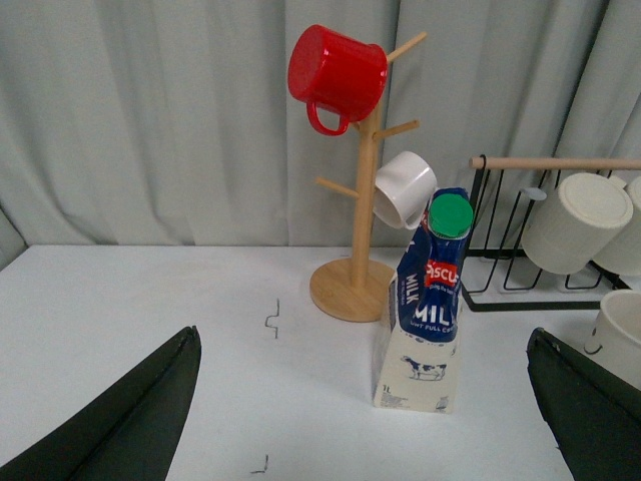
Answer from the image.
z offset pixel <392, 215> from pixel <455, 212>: 208 millimeters
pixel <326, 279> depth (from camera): 525 millimeters
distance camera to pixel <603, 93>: 470 millimeters
